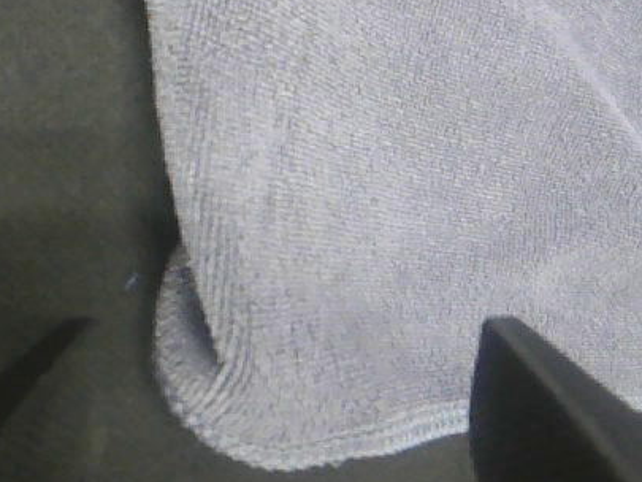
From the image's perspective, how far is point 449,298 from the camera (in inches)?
7.59

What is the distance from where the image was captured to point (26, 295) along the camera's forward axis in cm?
14.2

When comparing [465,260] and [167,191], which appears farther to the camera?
[465,260]

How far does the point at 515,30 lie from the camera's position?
18.9 centimetres

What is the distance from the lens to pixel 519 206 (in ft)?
0.662

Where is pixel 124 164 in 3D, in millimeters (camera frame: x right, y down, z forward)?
(-37, -14, 146)

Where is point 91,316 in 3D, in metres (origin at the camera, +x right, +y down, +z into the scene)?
(-0.043, 0.014, 0.149)

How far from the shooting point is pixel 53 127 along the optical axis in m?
0.138

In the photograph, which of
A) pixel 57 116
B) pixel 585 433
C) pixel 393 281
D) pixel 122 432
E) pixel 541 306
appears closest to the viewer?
pixel 585 433

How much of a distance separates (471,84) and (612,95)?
4.9 cm

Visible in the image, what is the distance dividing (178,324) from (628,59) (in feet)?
0.458

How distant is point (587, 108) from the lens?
0.207 meters

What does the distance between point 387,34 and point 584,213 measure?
80 millimetres

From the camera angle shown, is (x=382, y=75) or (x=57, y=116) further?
(x=382, y=75)

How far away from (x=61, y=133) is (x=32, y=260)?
0.076 ft

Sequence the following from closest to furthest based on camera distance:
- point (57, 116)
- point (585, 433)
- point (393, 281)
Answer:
point (585, 433)
point (57, 116)
point (393, 281)

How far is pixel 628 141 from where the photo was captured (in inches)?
8.59

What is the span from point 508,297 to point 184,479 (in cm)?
9.0

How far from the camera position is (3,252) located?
13.8 cm

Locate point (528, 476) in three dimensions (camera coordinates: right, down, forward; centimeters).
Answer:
(2.6, 2.9, 10.5)

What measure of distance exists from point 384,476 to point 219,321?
2.68 inches

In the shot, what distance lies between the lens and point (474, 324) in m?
0.198
